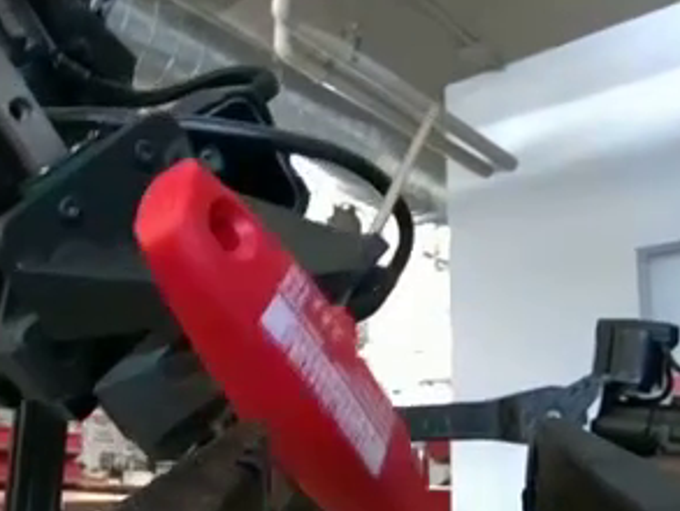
What's the camera depth reading for the red-handled screwdriver at (x=279, y=351)?
A) 1.3 cm B) 10.9 cm C) 2.7 cm D) 5.4 cm
=> B)
Which has the lower depth value, the point at (x=251, y=396) or the point at (x=653, y=135)?
A) the point at (x=653, y=135) B) the point at (x=251, y=396)
=> B)
Less than 700 cm from the camera: is that where the point at (x=569, y=147) is?
A) No B) Yes
=> B)
How much distance separates the camera from the point at (x=254, y=168)?
A) 24.1 cm B) 16.2 cm
=> A)
depth from camera for the point at (x=435, y=77)
A) 87.1 cm B) 237.2 cm C) 391.5 cm D) 143.8 cm
=> C)
Determine whether the point at (x=360, y=377) or the point at (x=77, y=152) is closer to the camera.
A) the point at (x=360, y=377) B) the point at (x=77, y=152)
=> A)
